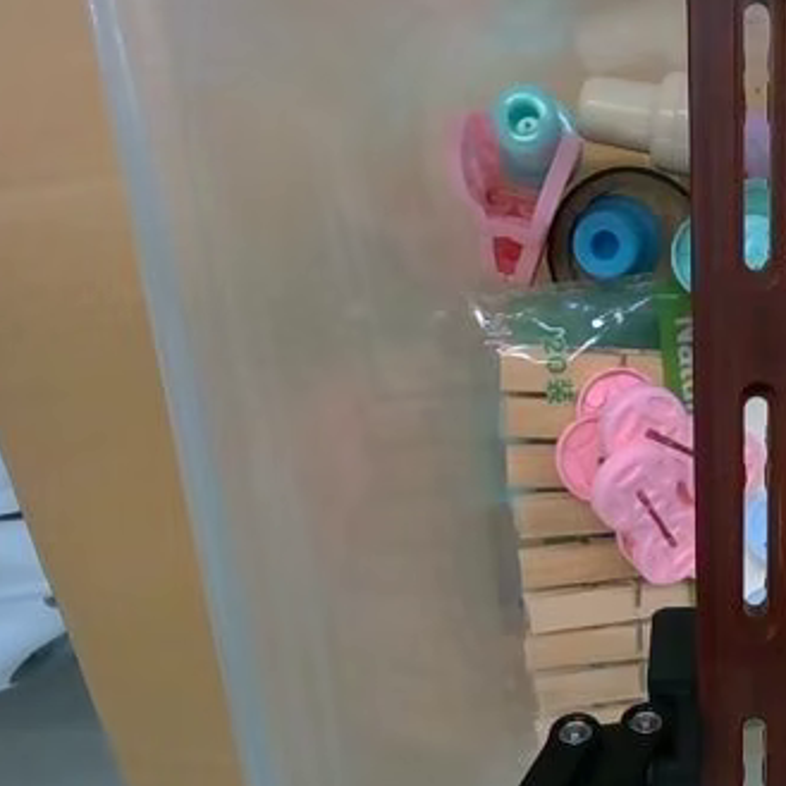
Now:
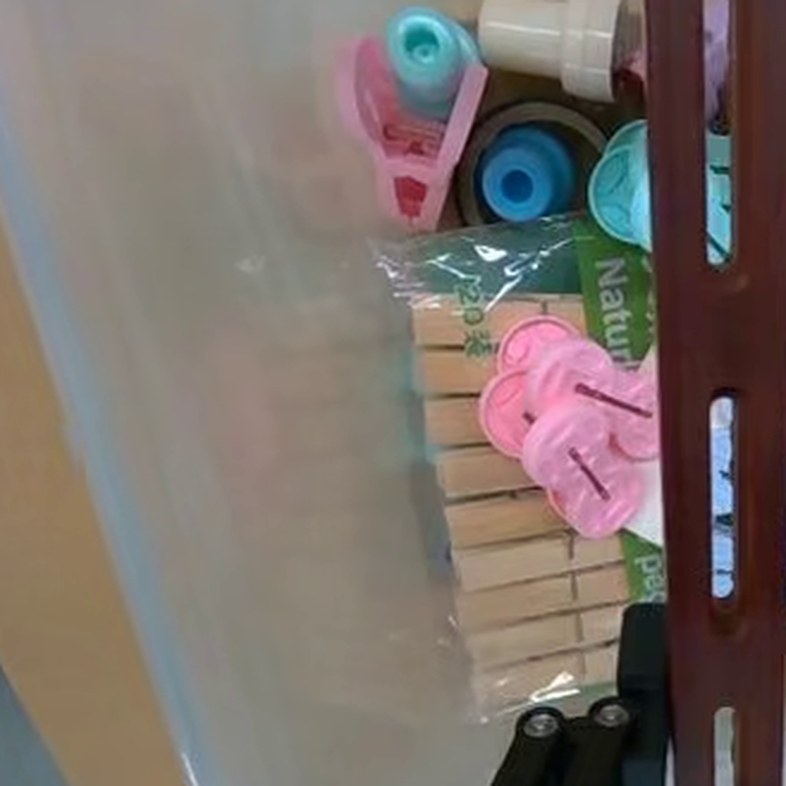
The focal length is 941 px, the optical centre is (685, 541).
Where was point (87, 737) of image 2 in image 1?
[154, 759]
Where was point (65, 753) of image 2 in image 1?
[132, 775]
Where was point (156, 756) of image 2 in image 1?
[214, 781]
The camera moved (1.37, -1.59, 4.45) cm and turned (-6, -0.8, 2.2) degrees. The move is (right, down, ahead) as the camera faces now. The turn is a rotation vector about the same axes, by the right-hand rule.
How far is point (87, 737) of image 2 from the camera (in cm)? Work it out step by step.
In image 1: (154, 759)
Lens distortion: too large to triangulate
Estimated depth ≈ 34.4 cm
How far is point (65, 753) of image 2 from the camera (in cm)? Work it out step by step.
In image 1: (132, 775)
Lens distortion: too large to triangulate
Estimated depth ≈ 34.5 cm
